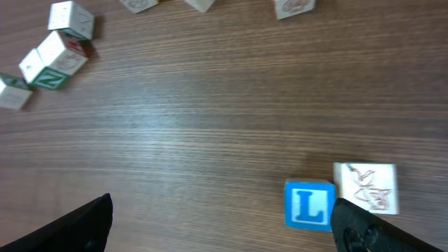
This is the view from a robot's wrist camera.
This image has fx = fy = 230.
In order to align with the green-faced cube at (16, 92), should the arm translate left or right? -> Left for the green-faced cube at (16, 92).
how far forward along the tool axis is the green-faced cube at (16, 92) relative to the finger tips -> Something like 0.187 m.
